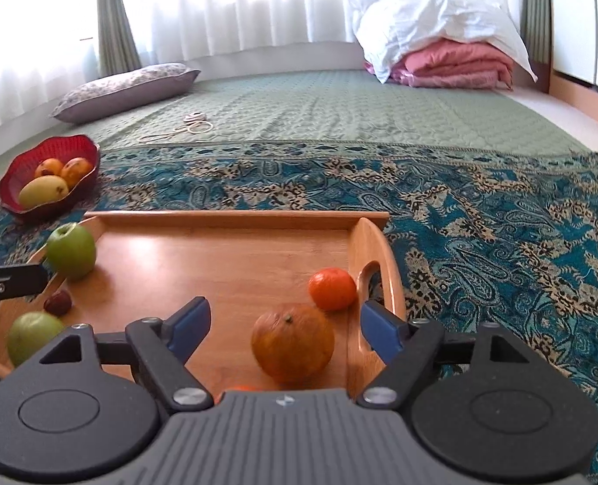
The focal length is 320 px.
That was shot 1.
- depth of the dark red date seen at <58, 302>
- About 0.242 m
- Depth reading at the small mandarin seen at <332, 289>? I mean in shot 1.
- About 0.241 m
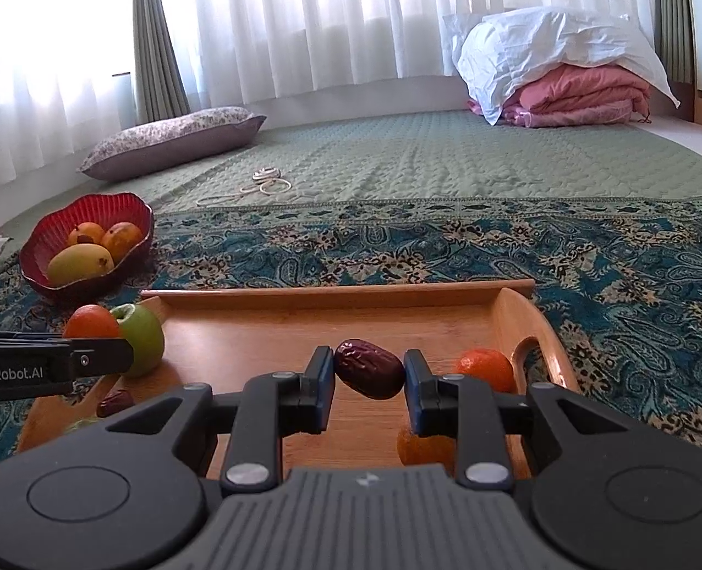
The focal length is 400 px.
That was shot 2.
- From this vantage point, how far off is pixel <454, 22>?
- About 1.285 m
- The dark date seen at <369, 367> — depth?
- About 0.135 m
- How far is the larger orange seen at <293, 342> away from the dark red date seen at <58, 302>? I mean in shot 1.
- About 0.230 m
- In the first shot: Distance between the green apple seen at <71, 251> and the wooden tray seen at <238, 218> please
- About 0.182 m
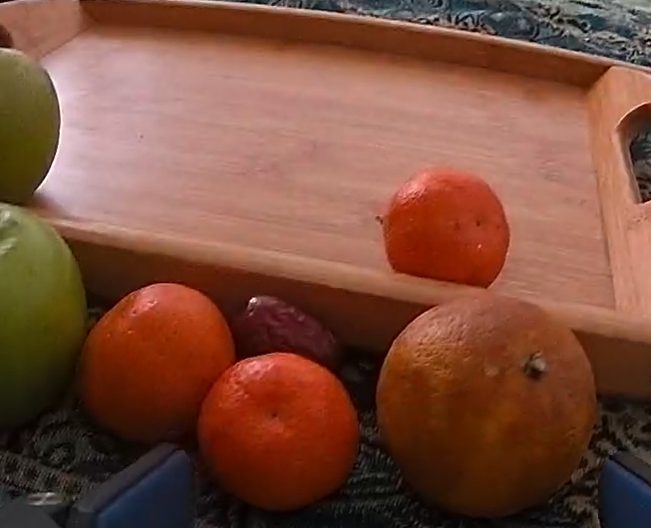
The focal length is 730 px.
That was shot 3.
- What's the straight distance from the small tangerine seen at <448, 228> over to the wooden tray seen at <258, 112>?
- About 0.154 m
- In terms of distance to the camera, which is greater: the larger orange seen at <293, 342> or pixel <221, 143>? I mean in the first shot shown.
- Pixel <221, 143>
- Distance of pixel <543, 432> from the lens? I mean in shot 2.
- About 0.074 m
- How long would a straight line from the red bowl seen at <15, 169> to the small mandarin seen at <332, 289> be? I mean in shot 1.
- About 0.623 m
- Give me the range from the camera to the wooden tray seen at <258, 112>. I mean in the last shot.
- About 0.333 m
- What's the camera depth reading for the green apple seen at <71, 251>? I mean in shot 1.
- About 0.266 m
